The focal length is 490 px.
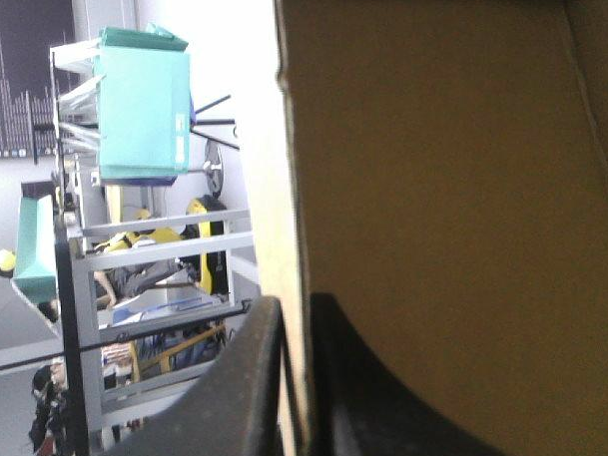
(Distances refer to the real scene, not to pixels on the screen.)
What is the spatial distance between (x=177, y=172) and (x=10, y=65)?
3826 mm

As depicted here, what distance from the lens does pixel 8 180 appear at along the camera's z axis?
184.62 inches

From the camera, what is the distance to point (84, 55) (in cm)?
183.9

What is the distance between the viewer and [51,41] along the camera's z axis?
4.737 metres

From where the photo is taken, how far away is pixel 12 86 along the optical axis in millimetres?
4659

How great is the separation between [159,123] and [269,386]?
1882 millimetres

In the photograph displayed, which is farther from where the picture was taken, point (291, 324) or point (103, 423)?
point (103, 423)

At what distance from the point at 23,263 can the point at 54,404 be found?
704 mm

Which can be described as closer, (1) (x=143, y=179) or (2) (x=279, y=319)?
(2) (x=279, y=319)

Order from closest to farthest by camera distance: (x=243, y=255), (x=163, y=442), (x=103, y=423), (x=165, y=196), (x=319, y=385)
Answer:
(x=163, y=442) → (x=319, y=385) → (x=103, y=423) → (x=243, y=255) → (x=165, y=196)

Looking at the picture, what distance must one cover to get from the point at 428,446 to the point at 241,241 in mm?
1853

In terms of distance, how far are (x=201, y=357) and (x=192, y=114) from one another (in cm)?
194.2

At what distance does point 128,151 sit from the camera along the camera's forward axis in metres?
1.804

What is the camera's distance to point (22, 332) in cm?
466.1

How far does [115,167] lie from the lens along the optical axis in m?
1.796

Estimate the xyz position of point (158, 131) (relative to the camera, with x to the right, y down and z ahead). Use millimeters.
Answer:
(-548, -365, 1834)

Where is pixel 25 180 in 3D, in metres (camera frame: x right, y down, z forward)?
(-2.712, -0.470, 4.791)

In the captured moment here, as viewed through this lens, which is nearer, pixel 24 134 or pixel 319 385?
pixel 319 385

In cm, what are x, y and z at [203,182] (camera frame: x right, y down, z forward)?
(-74.0, -33.8, 359.7)

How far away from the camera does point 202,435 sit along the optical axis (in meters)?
0.065

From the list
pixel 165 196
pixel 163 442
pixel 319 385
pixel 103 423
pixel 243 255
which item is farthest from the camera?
pixel 165 196

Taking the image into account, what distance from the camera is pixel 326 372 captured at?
8.4 centimetres

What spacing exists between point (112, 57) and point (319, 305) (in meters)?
1.916
